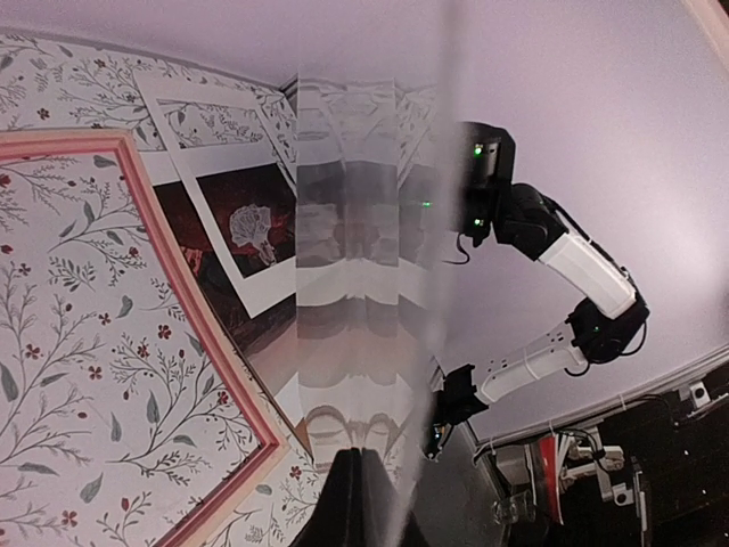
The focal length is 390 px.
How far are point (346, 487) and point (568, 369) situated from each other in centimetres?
58.5

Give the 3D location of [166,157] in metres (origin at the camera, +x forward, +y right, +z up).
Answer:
(0.459, -0.259, 0.147)

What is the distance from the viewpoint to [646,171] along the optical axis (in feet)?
2.081

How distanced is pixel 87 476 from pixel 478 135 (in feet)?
1.573

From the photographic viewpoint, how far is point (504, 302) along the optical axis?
2.691 ft

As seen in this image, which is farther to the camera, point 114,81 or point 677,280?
point 677,280

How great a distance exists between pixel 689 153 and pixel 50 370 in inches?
41.56

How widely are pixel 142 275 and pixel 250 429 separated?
0.208 meters

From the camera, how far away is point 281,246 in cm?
59.8

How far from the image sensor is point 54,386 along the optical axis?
24.4 cm

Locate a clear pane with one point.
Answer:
[365, 286]

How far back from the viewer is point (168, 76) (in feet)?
1.721

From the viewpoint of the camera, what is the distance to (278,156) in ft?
2.317

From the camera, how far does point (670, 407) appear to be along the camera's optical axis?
0.648 metres

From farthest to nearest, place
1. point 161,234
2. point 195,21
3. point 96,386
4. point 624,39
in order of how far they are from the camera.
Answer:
1. point 624,39
2. point 195,21
3. point 161,234
4. point 96,386

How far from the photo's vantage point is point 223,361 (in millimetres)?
404

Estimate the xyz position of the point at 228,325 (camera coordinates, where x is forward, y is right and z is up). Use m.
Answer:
(0.439, -0.157, -0.068)

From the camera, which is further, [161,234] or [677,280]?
[677,280]
